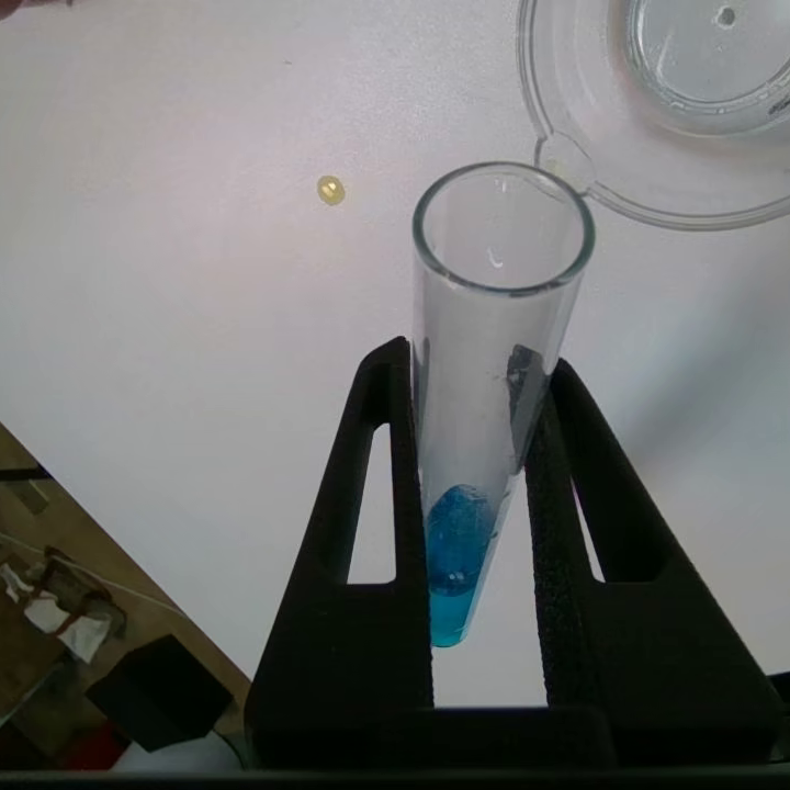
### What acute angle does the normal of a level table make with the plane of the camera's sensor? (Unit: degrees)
50

